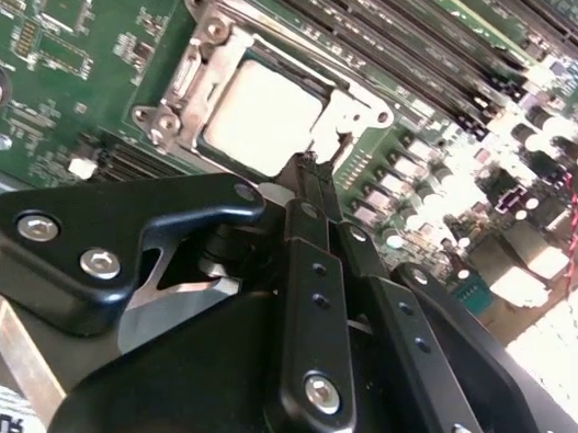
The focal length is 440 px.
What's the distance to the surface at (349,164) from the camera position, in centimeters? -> 21.1 cm.
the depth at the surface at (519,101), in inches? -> 7.0 in.
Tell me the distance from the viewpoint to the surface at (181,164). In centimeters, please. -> 20.7 cm.
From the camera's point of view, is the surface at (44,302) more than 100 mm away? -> No.
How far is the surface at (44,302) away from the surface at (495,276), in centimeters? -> 20.8 cm.
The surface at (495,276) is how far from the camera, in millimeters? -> 219 mm.
